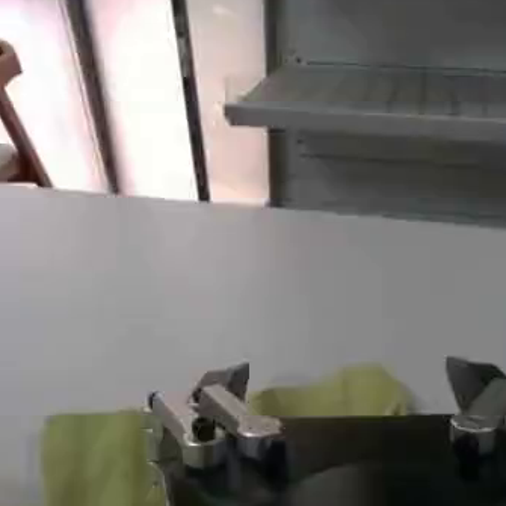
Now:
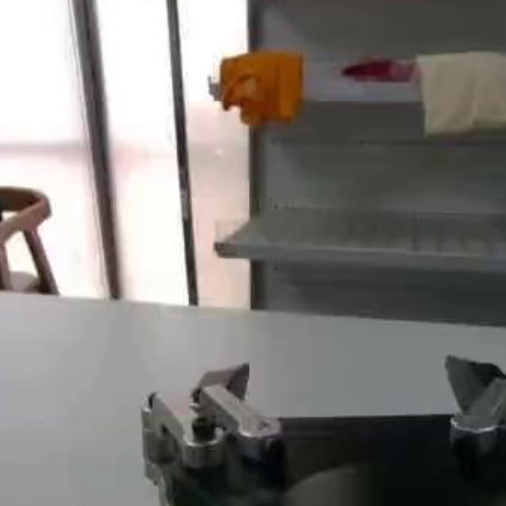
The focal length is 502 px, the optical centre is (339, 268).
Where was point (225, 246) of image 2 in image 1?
[237, 111]
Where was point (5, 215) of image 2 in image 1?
out of view
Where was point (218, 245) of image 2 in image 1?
[228, 109]
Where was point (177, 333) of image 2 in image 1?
[182, 256]
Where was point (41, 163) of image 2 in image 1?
[2, 4]
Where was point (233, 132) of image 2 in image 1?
out of view
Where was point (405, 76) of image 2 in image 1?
out of view
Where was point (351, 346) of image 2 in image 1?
[488, 288]
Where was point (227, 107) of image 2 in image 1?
out of view
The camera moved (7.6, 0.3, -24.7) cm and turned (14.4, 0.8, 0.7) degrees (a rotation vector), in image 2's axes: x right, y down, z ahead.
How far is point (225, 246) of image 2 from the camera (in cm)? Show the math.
Same point in image 1: (237, 111)
Lens distortion: small
Without the rotation = (237, 111) rotated by (-14.4, -0.8, -0.7) degrees = (233, 243)
Parallax in x = 233 - 225 = 8 px, too small to triangulate
Depth ~ 121.3 cm
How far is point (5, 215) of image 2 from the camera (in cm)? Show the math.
Same point in image 1: out of view, so can't triangulate
Depth ~ 185.9 cm
